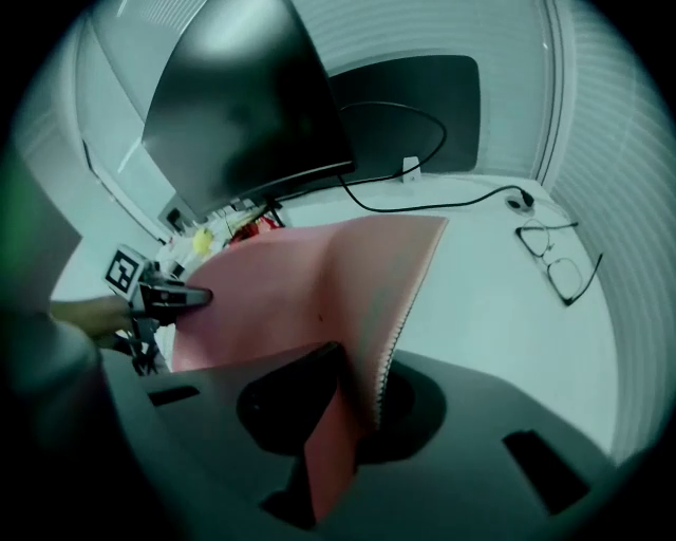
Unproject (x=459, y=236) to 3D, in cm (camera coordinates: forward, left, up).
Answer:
(21.5, -18.7, 5.0)

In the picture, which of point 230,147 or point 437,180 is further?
point 437,180

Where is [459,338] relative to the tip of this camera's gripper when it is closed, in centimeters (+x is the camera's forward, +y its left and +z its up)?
(3.9, -13.9, -2.6)

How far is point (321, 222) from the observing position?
34.6 centimetres

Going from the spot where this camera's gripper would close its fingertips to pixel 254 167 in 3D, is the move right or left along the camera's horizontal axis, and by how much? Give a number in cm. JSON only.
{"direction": "left", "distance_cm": 16.0}

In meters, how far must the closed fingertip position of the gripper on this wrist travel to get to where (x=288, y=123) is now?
0.278

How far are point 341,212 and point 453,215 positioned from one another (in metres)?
0.224

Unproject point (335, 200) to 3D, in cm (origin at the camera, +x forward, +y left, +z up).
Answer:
(38.5, 1.5, 17.1)

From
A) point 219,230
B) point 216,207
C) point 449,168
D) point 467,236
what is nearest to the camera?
point 467,236

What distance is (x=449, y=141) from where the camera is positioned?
0.237 meters

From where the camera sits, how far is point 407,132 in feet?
0.829

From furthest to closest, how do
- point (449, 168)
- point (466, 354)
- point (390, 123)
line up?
point (449, 168) > point (390, 123) > point (466, 354)

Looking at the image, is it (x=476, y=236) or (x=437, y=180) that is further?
(x=437, y=180)

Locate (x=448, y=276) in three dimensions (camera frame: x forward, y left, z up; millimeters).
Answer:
(189, -143, -11)

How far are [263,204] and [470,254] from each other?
583 mm

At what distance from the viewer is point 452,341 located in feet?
0.482

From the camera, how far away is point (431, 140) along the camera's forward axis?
0.248 metres

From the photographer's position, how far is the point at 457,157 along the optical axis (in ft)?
0.849

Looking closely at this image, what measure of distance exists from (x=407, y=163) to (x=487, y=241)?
0.772 ft

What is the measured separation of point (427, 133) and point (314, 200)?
1.034 feet

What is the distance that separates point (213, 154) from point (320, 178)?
0.247 metres

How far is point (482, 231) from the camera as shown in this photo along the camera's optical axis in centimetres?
20.4

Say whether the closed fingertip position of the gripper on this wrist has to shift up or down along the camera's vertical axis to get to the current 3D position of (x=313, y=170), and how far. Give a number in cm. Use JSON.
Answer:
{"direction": "up", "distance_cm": 21.0}

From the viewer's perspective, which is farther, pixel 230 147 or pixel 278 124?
pixel 230 147

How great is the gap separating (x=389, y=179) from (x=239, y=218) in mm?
535

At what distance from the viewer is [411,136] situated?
25.7 centimetres

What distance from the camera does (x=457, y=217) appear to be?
23.5 centimetres
